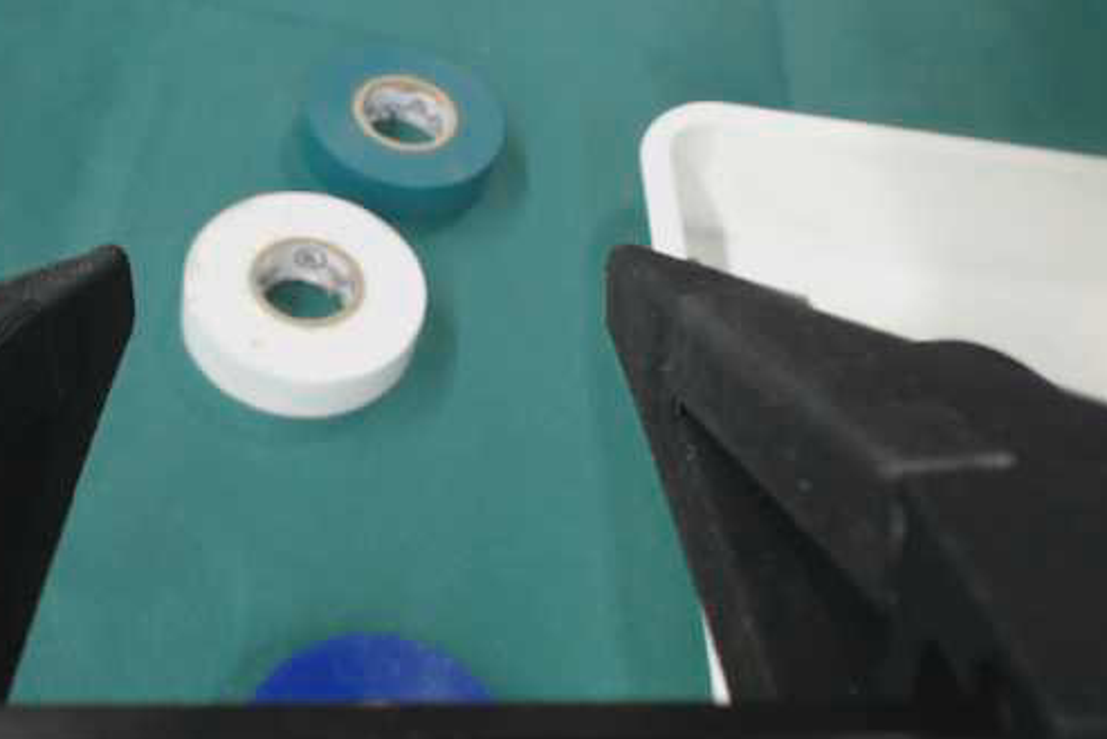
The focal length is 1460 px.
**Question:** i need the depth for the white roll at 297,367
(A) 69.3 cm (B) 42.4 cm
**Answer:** (B) 42.4 cm

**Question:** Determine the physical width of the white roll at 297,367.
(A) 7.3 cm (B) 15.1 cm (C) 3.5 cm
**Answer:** (A) 7.3 cm

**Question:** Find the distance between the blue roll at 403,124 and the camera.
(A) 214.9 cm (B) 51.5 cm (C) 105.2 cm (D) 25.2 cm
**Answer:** (B) 51.5 cm

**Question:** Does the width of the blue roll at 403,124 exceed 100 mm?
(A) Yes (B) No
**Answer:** (B) No

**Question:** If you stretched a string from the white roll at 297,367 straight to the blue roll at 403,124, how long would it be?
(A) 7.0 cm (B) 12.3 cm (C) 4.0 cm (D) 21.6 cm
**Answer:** (B) 12.3 cm

